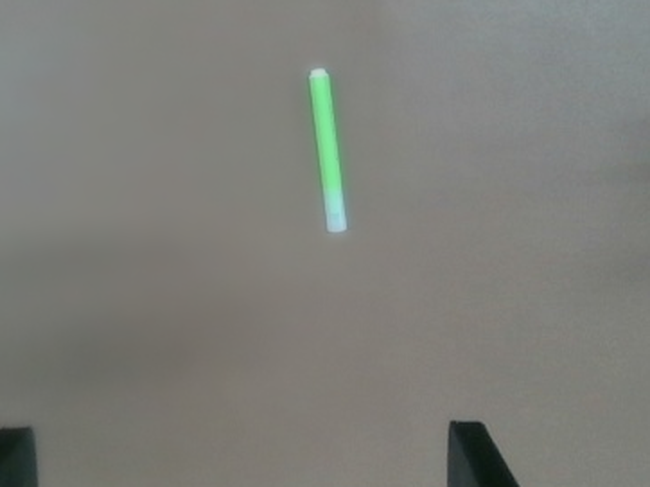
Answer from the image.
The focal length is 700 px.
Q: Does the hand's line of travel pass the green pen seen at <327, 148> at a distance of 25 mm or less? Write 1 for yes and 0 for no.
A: 0
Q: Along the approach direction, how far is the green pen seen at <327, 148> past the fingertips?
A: 409 mm
